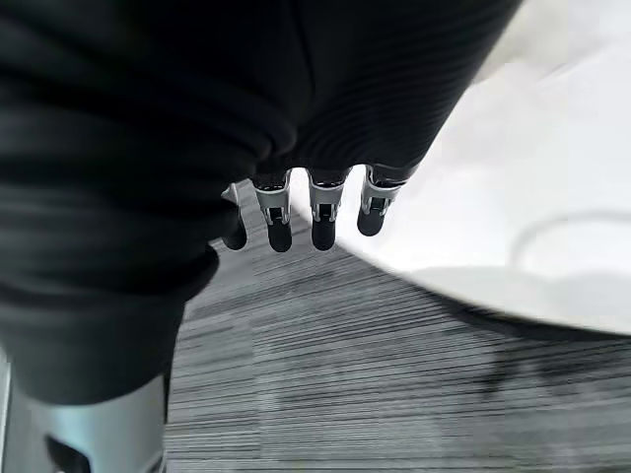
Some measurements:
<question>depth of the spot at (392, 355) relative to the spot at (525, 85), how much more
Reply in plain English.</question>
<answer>Around 39.2cm deeper.</answer>
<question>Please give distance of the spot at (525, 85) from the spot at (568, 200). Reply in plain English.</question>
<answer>Just about 10.0cm.</answer>
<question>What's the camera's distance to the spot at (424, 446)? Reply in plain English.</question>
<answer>58.1cm.</answer>
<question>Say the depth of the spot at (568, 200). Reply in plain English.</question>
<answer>21.7cm.</answer>
